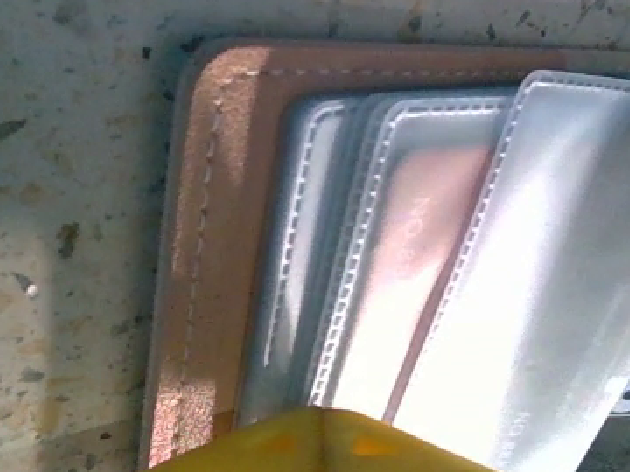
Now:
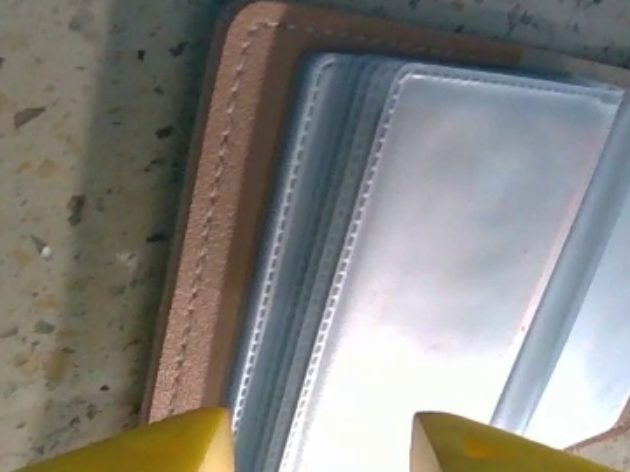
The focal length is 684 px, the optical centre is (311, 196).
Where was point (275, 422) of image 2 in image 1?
hidden
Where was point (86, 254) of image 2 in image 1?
[81, 290]
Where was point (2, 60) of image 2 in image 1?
out of view
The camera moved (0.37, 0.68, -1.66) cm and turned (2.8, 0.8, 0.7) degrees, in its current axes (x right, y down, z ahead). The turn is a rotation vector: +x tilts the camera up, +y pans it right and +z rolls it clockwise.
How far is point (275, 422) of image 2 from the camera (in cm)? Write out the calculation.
Same point in image 1: hidden, so can't triangulate
Depth by eye ≈ 10.8 cm
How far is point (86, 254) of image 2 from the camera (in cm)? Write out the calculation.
Same point in image 1: (81, 290)
Lens distortion: small
Corrected for the turn = (81, 290) rotated by (-2.8, -0.8, -0.7) degrees = (70, 328)
Parallax in y = 328 − 254 = 74 px
Pixels from centre = 328 − 196 = 132 px
Depth = (focal length × move down − pixels from centre × move ahead) / parallax = (684 × 0.68 − 132 × (-1.66)) / 74 = (465.12 − (-219.12)) / 74 = 684.24 / 74 = 9.2 cm
